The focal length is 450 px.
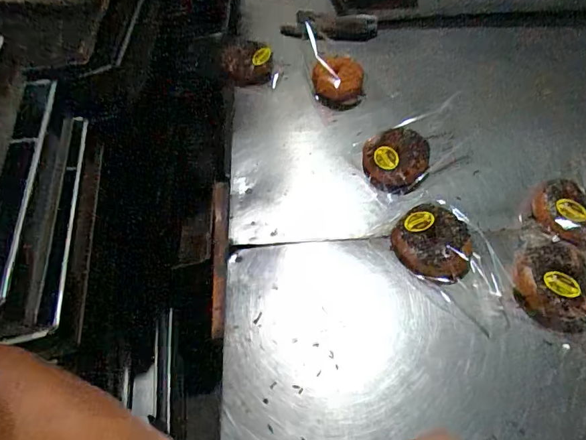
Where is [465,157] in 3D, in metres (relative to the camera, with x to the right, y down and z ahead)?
(0.266, -0.097, 0.669)

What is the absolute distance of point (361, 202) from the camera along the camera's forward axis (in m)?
0.63

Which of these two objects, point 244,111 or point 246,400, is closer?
point 246,400

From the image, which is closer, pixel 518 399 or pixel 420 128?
pixel 518 399

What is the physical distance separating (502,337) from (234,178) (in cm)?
42.1

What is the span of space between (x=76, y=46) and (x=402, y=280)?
1.665 feet

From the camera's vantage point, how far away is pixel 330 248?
1.916 feet

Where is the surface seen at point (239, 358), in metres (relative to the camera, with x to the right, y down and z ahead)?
(-0.057, 0.151, 0.495)

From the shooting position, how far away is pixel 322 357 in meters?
0.49

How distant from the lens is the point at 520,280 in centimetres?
50.8

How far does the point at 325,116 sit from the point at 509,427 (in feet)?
1.68

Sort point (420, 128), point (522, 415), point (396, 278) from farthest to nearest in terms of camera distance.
1. point (420, 128)
2. point (396, 278)
3. point (522, 415)

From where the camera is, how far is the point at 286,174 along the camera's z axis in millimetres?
661

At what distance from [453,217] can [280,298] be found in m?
0.24

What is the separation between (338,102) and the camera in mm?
796

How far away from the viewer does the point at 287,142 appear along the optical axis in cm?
69.9

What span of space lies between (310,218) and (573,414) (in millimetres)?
379

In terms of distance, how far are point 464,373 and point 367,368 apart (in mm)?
106

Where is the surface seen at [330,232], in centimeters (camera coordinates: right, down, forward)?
(5.2, 1.7, 60.2)

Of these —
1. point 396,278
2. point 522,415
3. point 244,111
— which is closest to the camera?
point 522,415

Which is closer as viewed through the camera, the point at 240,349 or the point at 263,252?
the point at 240,349

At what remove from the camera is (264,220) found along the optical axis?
0.62m

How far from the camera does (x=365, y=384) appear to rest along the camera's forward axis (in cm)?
47.0
